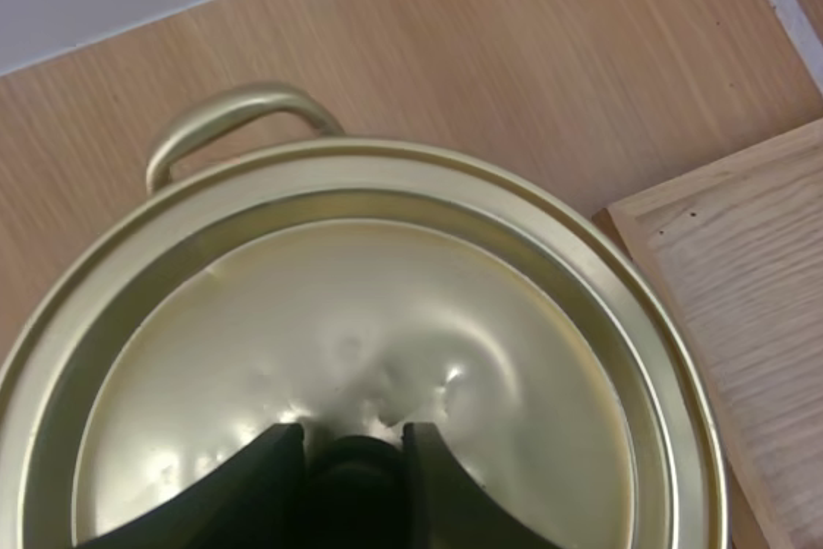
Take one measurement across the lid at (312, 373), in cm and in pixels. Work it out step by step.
True size ~ 16.3 cm
Edges: (16, 345), (708, 412)
Size in the image = sqrt((708 - 16)**2 + (412 - 345)**2) = 695 px
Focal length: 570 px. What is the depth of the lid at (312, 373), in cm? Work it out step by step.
Depth = focal length * true size / size in the image = 570 * 16.3 / 695 = 13.4 cm
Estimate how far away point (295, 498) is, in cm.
11.5
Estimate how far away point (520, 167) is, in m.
0.232
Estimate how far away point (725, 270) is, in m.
0.222
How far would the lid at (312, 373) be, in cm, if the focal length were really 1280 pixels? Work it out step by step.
Depth = focal length * true size / size in the image = 1280 * 16.3 / 695 = 30.0 cm
